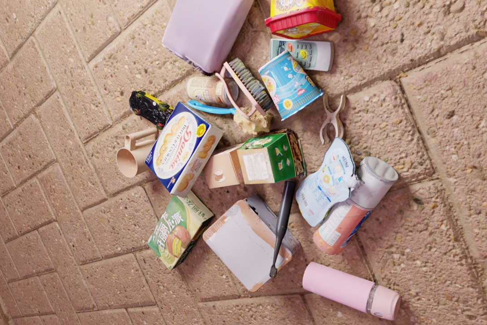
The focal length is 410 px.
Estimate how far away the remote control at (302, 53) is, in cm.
82.3
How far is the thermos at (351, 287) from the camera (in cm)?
90.0
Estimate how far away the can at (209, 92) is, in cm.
95.5
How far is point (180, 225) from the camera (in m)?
1.14
